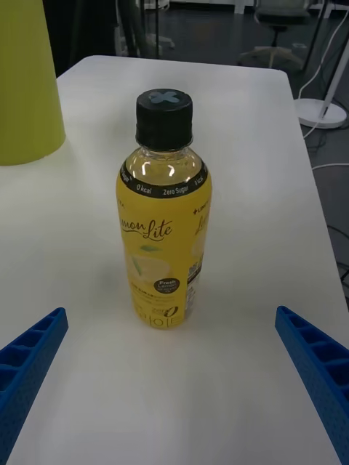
Q1. The black cap is how far from the camera? Roughly is fine. Tell me briefly.
A1. From the viewpoint of this photo, the black cap is 14 cm away.

Q2. Determine the physical width of the black cap. Roughly is fine. Tell me briefly.
A2. The real width of the black cap is roughly 3 cm.

